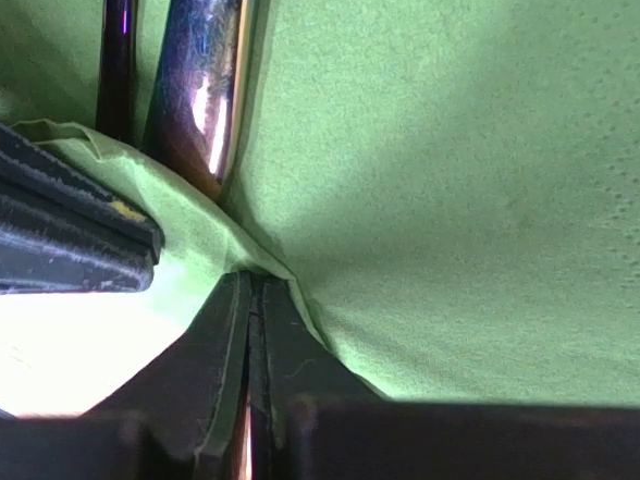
what is the distance from camera to the surface at (278,290) minus the distance to the surface at (442,37)
4.0 centimetres
what is the distance from camera to the surface at (123,305) minus the distance to the surface at (123,181)
5.2 centimetres
Find the distance between the surface at (442,37) and the surface at (549,238).
3.7 centimetres
Work out how far the surface at (549,238) is from the camera's viewpoint.
11.2 centimetres
Tell me the distance from the viewpoint to the surface at (111,204).
12.8 centimetres
